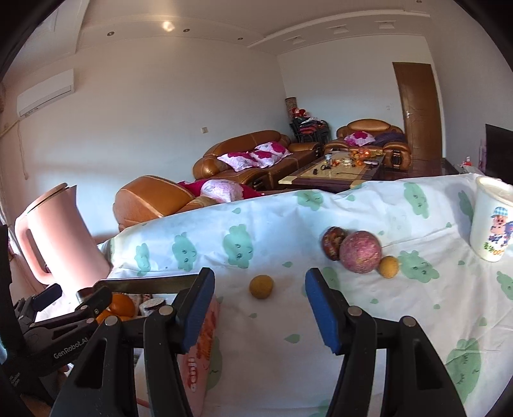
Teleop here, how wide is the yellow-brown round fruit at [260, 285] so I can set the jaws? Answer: 2.6 cm
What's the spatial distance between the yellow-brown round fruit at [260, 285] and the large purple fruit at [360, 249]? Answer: 11.3 cm
